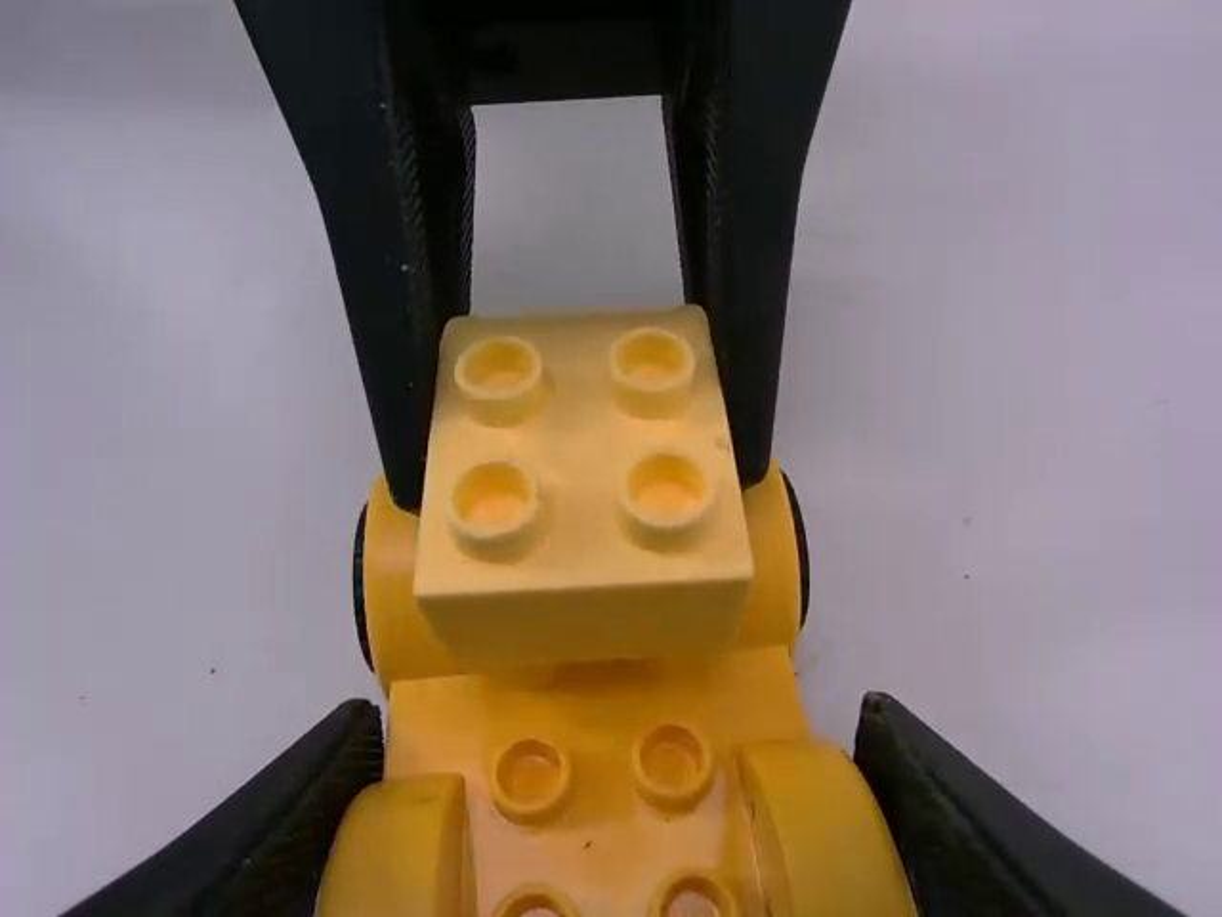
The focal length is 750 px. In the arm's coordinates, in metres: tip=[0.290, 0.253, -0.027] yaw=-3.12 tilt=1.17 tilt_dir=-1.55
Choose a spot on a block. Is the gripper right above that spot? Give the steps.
Block: at (583, 524)
Going straight down, the gripper lands at: (618, 742)
Error right in the picture ~ -0.004 m
Error up in the picture ~ 0.010 m
Picture right, in the arm's axes = (cos(yaw), sin(yaw)) = (cos(-3.12), sin(-3.12)) = (-1.000, -0.022)
Picture up, in the arm's axes = (-sin(yaw), cos(yaw)) = (0.022, -1.000)
Move = error right * picture right + error up * picture up = -0.004 * (-1.000, -0.022) + 0.010 * (0.022, -1.000) = (0.004, -0.010) m
Target = tip + move = (0.290, 0.253) + (0.004, -0.010) = (0.294, 0.243) m
Distance to move = sqrt(0.004**2 + (-0.010)**2) = 0.011 m
Lined up (within 0.02 m)? 0.011 < 0.02, so yes
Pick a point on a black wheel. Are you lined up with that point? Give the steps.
Black wheel: at (795, 507)
Going straight down, the gripper lands at: (618, 742)
Error right in the picture ~ 0.025 m
Error up in the picture ~ 0.029 m
Picture right, in the arm's axes = (cos(yaw), sin(yaw)) = (cos(-3.12), sin(-3.12)) = (-1.000, -0.022)
Picture up, in the arm's axes = (-sin(yaw), cos(yaw)) = (0.022, -1.000)
Move = error right * picture right + error up * picture up = 0.025 * (-1.000, -0.022) + 0.029 * (0.022, -1.000) = (-0.024, -0.030) m
Target = tip + move = (0.290, 0.253) + (-0.024, -0.030) = (0.266, 0.223) m
Distance to move = sqrt((-0.024)**2 + (-0.030)**2) = 0.038 m
Lined up (within 0.02 m)? 0.038 >= 0.02, so no
